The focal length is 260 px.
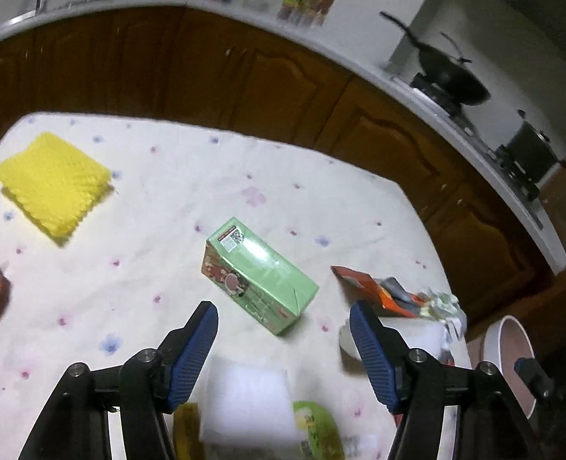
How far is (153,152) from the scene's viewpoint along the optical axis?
275 millimetres

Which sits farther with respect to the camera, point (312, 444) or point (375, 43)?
point (375, 43)

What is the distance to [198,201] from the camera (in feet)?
0.845

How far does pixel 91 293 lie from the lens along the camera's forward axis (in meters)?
0.161

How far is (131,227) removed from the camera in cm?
21.1

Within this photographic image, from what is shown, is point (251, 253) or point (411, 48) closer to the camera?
point (251, 253)

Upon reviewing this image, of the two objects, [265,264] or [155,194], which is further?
[155,194]

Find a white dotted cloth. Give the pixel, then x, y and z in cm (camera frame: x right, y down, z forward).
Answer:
(174,180), at (-11.7, -5.4, 26.2)

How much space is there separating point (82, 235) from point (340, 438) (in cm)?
28.3

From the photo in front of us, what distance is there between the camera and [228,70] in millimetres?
912

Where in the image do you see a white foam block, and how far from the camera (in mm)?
[244, 404], 137 mm

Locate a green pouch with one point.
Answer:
(319, 438)

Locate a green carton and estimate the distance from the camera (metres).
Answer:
[257,275], 0.182 metres

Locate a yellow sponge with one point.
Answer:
(52,183)

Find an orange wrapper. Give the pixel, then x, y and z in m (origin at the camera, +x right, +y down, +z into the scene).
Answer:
(373, 288), at (0.081, 0.052, 0.219)

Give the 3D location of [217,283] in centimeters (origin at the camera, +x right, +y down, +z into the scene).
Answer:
(-5.4, 4.4, 20.9)

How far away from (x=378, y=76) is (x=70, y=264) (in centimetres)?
81.7

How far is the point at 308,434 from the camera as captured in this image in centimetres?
14.4

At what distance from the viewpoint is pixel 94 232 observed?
7.53 inches

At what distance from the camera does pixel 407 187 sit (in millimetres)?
759

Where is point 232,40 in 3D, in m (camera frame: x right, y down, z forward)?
(-0.200, -0.760, 0.833)

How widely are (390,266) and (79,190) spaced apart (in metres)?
0.357

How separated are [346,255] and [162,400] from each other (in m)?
0.253
